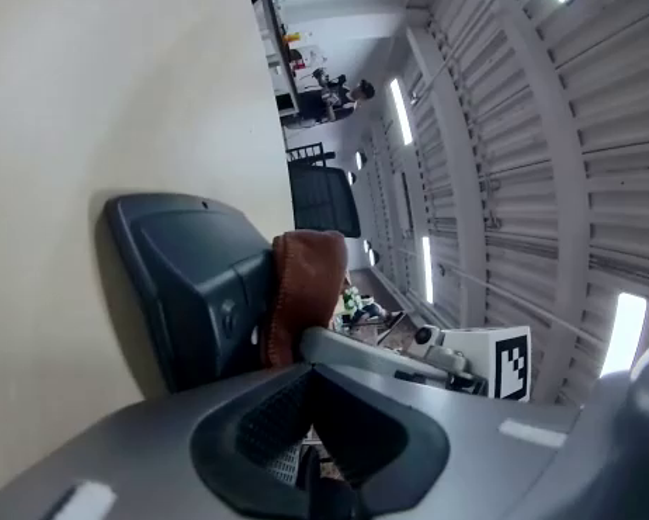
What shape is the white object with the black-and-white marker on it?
It is boxy, like a cube.
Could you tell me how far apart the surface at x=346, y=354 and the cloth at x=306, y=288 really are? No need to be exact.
5 cm
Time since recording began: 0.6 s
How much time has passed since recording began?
0.6 s
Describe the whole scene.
The view is turned on its side and shows a large indoor space with a ribbed ceiling and bright strip lights. A pale flat surface fills the left side, with a dark plastic object and a brown cloth-like item next to it. Part of a grey device with a black opening is at the bottom, and at least one person is in the background.
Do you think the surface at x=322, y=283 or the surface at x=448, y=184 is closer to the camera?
the surface at x=322, y=283
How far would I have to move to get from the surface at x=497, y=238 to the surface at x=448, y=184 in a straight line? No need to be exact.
125 cm
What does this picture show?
It shows a sideways view of a workshop-like room, with a pale surface, a dark plastic object and a brown cloth-like item close to the camera.
